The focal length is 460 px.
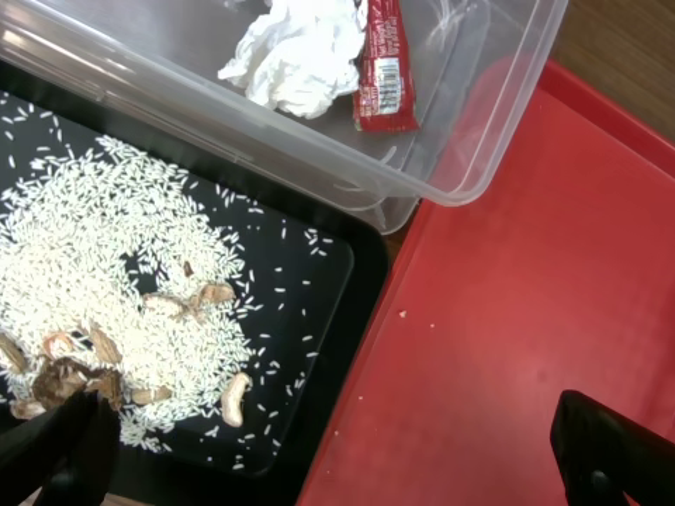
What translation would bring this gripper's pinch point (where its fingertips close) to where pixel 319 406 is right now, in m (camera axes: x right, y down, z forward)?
(-0.010, 0.063, 0.191)

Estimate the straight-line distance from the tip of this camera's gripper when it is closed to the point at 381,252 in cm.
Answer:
18.2

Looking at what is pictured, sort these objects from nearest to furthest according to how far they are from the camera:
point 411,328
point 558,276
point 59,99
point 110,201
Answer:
point 59,99, point 110,201, point 411,328, point 558,276

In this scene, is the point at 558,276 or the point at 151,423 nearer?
the point at 151,423

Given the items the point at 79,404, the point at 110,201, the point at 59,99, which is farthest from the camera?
the point at 110,201

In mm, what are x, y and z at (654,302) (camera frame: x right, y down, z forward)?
(259, 41, 370)

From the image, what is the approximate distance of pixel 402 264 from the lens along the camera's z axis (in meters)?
0.310

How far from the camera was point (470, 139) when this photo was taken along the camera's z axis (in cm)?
23.9

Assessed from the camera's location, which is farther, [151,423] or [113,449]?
[151,423]

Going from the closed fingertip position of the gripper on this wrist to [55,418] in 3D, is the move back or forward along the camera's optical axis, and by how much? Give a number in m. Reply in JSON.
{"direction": "back", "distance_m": 0.018}

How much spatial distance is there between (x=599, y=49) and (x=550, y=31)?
6.89 inches

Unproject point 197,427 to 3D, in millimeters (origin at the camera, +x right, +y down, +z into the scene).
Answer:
(-87, 109, 282)

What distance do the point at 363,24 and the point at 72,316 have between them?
0.782 ft

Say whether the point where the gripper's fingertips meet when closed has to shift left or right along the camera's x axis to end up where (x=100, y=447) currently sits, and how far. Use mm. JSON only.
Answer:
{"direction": "left", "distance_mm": 46}

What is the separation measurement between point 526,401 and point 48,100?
0.371m

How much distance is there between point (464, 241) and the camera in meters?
0.325

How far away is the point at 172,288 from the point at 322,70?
0.512ft

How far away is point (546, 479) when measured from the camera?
348mm

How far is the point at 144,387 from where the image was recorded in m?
0.271

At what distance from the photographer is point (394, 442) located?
315 millimetres

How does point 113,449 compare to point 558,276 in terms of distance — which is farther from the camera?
point 558,276

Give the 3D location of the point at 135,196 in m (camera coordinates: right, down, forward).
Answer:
(-0.119, -0.034, 0.269)

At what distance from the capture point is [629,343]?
365 mm

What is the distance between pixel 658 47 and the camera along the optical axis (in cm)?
36.9

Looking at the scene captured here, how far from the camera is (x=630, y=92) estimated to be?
363 mm

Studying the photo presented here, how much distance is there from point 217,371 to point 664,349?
1.171ft

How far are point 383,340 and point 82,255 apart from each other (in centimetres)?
19.4
